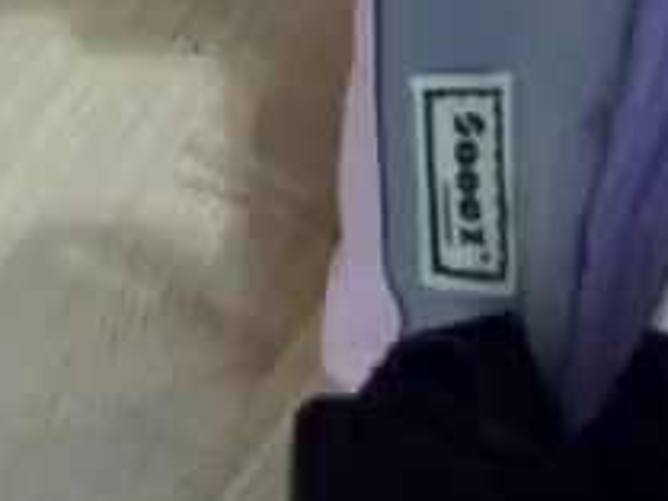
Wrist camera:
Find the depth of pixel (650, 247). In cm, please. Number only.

17.0

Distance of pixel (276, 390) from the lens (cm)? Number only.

26.5

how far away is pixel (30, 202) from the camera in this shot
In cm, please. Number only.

25.1

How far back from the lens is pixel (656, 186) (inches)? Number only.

6.6

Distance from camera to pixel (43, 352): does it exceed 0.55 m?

No

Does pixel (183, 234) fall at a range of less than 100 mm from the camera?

No

